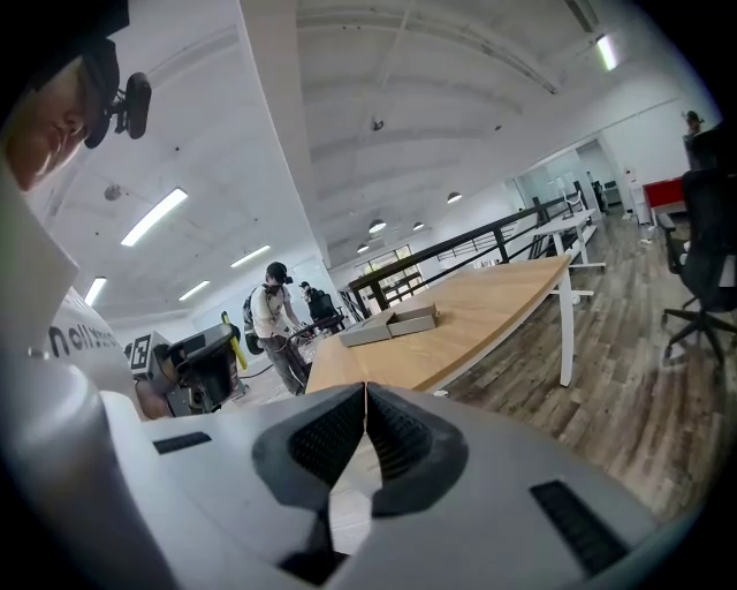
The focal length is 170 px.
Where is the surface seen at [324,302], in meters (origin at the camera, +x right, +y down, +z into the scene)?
(-1.032, 0.136, 4.025)

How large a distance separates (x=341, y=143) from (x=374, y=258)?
5066mm

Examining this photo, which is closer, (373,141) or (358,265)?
(373,141)

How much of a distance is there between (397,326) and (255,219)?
492.1cm

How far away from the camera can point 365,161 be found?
3.479m

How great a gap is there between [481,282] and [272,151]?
362.8 cm

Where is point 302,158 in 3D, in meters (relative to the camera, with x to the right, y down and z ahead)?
(-0.557, -1.175, 1.198)

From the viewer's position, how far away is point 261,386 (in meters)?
2.778

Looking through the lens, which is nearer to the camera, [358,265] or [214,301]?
[214,301]

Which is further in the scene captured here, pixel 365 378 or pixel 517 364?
pixel 517 364

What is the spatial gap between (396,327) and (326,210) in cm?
525.2

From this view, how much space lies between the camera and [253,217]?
146.73 inches

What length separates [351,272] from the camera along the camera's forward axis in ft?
23.821

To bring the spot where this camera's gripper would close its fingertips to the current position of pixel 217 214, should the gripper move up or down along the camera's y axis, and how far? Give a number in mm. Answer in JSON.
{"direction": "up", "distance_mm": 1858}

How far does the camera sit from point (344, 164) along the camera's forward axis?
3.334 m

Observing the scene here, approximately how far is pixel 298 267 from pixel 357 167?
3.482 m

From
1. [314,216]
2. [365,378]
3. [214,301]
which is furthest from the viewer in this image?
[214,301]

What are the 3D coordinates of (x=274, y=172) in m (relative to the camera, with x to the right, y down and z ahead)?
(-1.843, -2.461, 2.766)

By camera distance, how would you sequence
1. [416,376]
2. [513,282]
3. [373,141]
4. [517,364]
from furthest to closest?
[373,141] > [517,364] > [513,282] > [416,376]

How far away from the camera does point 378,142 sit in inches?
116.16

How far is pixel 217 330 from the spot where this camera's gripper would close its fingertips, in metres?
0.234

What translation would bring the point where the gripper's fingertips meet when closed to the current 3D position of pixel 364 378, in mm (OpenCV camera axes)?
(-3, 173, 349)

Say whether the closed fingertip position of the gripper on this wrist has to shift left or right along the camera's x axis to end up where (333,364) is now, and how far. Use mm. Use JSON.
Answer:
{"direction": "left", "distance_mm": 126}

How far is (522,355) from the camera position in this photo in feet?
3.469

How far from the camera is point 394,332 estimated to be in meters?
0.630

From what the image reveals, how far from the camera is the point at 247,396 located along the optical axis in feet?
8.201

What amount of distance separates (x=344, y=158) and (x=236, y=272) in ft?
15.959
